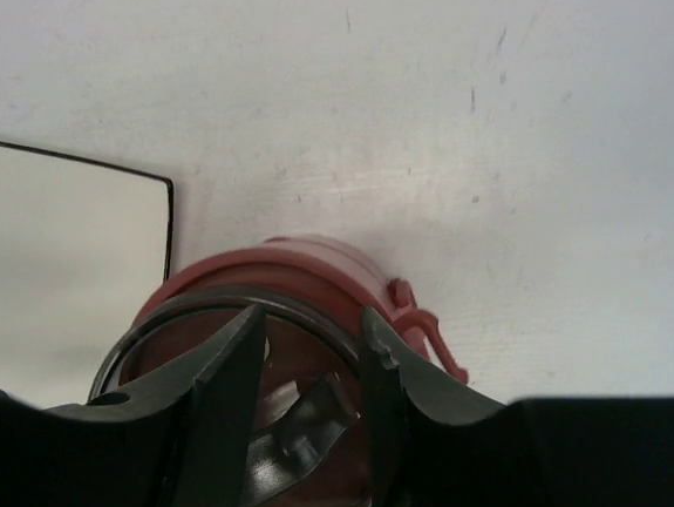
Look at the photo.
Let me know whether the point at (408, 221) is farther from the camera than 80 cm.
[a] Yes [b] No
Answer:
b
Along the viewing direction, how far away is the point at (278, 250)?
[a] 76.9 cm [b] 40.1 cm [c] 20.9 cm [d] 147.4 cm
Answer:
c
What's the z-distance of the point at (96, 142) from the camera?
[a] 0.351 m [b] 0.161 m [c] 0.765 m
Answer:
a
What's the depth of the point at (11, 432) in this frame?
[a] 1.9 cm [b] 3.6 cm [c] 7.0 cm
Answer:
b
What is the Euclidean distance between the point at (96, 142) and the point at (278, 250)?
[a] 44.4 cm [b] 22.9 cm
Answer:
b
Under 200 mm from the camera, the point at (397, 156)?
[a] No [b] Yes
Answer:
a
